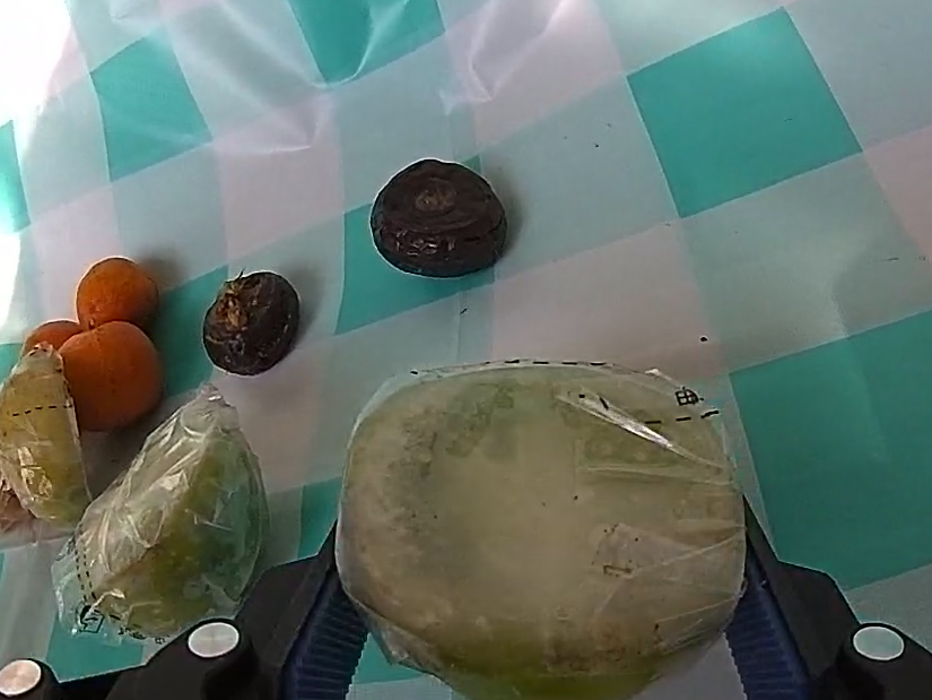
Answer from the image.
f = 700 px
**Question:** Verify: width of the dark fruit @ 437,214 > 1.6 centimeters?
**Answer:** yes

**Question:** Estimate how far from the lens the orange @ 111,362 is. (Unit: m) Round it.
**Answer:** 0.21 meters, roughly.

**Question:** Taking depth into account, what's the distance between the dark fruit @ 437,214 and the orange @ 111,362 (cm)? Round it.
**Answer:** It's about 13 centimeters.

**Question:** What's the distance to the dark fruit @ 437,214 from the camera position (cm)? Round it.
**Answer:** Maybe 20 centimeters.

